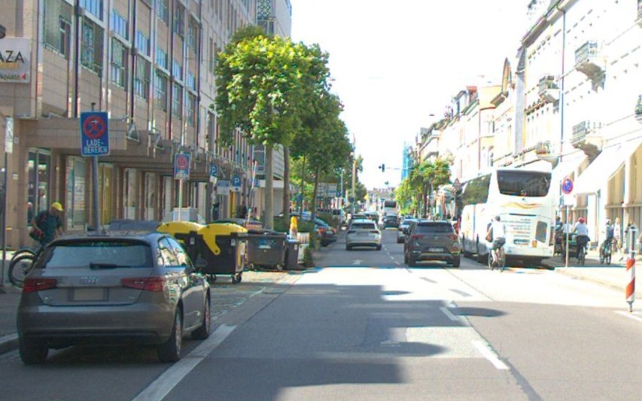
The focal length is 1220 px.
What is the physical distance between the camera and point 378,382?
11975 mm

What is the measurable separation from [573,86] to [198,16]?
79.0ft

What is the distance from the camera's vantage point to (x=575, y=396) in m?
10.9

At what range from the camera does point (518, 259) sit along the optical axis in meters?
45.5

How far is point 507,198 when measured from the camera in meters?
44.2

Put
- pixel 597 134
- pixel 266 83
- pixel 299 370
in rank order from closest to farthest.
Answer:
pixel 299 370
pixel 266 83
pixel 597 134

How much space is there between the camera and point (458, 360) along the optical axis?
13.8 m

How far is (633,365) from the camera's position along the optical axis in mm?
13861

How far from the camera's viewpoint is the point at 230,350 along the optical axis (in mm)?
15027

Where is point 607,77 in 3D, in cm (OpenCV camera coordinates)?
(1470, -602, 6169)

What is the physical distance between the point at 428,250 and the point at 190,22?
3754 centimetres

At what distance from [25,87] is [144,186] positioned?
22.5 m

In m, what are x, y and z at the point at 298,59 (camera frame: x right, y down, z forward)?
(-0.74, -4.41, 40.36)

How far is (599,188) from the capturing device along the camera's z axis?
52502mm

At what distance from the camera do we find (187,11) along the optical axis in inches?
2913

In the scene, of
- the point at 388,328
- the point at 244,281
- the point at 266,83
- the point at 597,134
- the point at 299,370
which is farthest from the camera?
the point at 597,134

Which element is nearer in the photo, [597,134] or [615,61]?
[615,61]

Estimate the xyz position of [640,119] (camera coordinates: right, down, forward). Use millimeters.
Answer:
(13011, -3156, 48724)

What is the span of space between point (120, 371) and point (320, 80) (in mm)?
28869

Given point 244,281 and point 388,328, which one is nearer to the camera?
point 388,328

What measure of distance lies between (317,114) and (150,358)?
118ft

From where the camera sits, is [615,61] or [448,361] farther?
[615,61]

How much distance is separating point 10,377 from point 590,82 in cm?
5613
